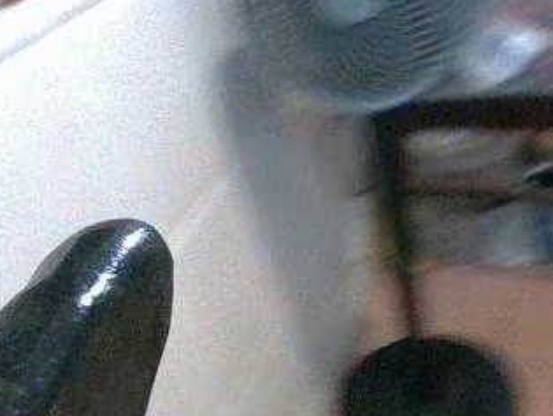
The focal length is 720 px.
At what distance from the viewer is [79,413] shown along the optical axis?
0.236ft

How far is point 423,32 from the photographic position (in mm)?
695

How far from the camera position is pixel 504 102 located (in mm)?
1007

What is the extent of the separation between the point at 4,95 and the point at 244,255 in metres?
0.390

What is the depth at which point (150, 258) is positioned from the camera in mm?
97

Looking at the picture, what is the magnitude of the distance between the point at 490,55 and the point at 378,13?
1.134 ft

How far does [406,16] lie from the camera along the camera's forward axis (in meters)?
0.695

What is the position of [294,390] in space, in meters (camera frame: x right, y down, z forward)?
(0.025, 0.251, 0.991)

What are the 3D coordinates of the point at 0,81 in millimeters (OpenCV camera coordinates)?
(-195, -90, 540)

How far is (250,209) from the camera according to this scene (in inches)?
34.89

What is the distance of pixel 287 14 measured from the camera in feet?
2.367

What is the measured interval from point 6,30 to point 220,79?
0.313 meters

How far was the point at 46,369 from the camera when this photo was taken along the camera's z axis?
0.069 m

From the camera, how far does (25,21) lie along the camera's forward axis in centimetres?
56.4

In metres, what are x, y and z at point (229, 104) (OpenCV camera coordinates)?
(-0.053, -0.119, 0.845)
